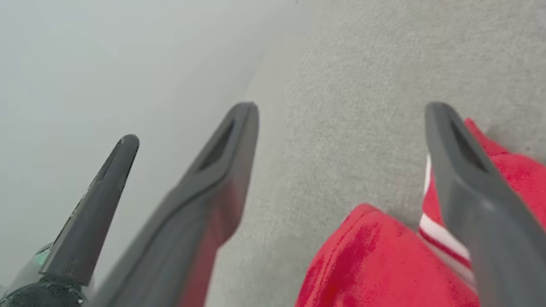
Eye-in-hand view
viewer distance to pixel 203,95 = 109.4cm
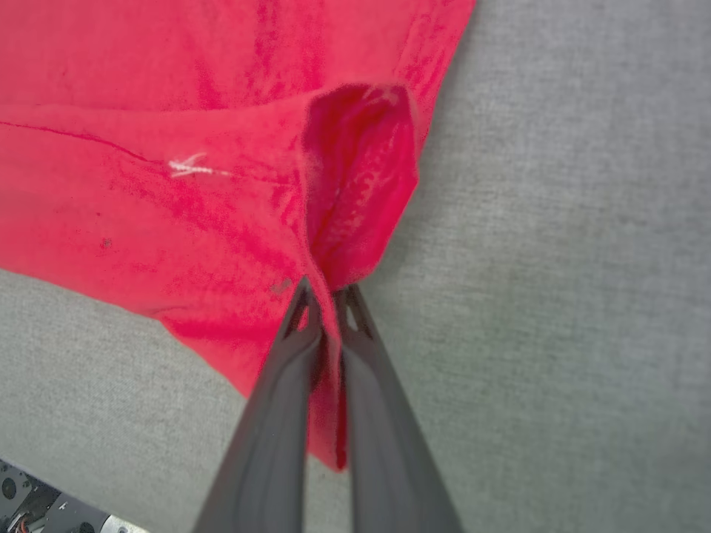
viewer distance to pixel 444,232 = 12.0cm
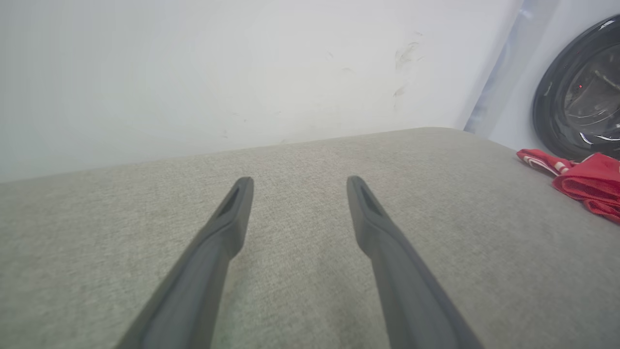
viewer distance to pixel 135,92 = 34.7cm
